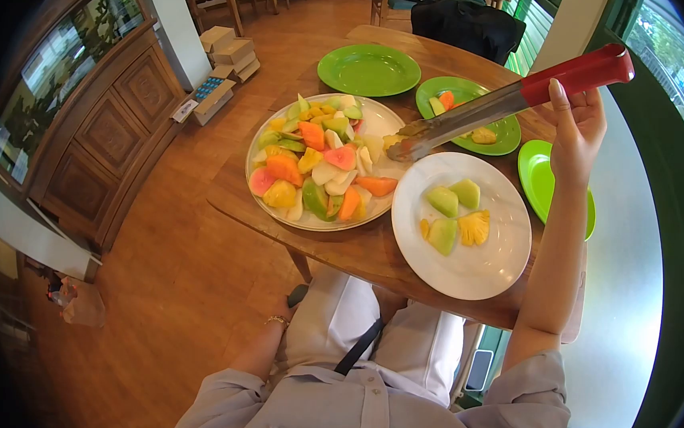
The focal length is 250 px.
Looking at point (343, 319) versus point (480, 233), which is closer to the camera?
point (480, 233)

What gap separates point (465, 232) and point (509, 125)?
272mm

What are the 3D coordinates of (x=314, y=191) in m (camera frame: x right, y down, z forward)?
(-0.035, -0.029, 0.317)

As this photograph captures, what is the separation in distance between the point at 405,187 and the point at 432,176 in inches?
2.33

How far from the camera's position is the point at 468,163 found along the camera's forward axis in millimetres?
344

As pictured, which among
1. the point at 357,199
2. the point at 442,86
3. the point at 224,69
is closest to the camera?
the point at 357,199

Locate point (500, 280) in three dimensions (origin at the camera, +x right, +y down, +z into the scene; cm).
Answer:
(20.6, 8.7, 26.3)

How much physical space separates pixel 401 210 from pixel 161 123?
6.125 ft

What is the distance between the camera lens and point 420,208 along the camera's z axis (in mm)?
326

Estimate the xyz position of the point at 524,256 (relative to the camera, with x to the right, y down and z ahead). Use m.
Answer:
(0.254, 0.059, 0.270)

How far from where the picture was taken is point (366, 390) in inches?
10.03

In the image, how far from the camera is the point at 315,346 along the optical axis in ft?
1.39

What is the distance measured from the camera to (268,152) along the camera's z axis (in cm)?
33.1

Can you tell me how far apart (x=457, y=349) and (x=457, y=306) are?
0.29 metres

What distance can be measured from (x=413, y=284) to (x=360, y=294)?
25.0 centimetres

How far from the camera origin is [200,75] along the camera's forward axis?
159.5 cm

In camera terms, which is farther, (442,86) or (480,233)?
(442,86)

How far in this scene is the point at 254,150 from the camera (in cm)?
36.8

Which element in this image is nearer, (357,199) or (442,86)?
(357,199)

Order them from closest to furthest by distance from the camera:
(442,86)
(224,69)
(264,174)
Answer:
1. (264,174)
2. (442,86)
3. (224,69)

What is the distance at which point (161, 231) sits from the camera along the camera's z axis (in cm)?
119.7

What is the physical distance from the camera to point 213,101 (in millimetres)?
1398

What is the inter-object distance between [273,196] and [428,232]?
211 millimetres
